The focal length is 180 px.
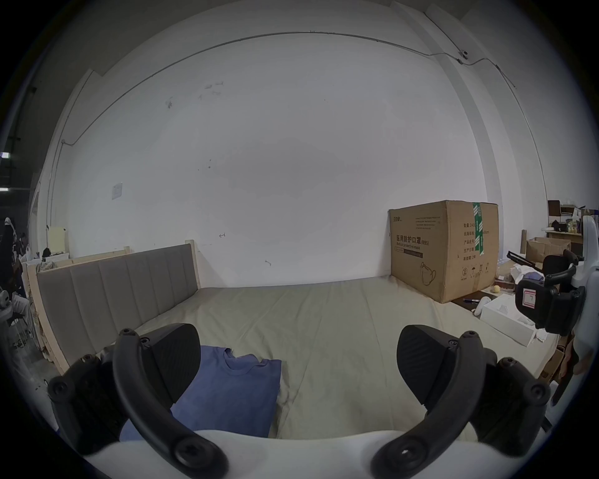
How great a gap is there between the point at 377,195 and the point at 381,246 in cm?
38.6

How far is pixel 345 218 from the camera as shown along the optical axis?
48.34 inches

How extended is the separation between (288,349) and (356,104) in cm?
169.3

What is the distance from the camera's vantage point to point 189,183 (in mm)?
1209

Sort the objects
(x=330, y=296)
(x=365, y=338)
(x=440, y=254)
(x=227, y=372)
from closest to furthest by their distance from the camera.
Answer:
(x=227, y=372) < (x=365, y=338) < (x=440, y=254) < (x=330, y=296)

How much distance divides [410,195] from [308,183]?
816mm

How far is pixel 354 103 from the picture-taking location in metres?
1.14

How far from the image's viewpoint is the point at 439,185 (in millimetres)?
1176

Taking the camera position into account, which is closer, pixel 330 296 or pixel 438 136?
pixel 330 296

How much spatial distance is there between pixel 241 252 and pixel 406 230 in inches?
45.09

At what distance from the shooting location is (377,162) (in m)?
1.19

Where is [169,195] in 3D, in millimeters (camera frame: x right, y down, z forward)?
(-1101, -379, 1214)

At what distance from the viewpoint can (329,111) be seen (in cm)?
115.7

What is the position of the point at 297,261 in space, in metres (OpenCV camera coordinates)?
(-0.019, 0.148, 1.249)

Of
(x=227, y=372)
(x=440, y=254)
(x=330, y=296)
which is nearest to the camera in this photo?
(x=227, y=372)

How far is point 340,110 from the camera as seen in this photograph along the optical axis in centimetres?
115.4

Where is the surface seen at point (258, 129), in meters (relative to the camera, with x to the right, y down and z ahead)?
(-0.317, -0.856, 1.177)

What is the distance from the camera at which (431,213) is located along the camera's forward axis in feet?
2.41

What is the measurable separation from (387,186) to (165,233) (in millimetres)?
1841

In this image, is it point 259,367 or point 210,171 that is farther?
point 210,171

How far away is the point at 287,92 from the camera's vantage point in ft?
3.76

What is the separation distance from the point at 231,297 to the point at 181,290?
0.36 metres

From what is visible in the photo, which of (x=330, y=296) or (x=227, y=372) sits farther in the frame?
(x=330, y=296)
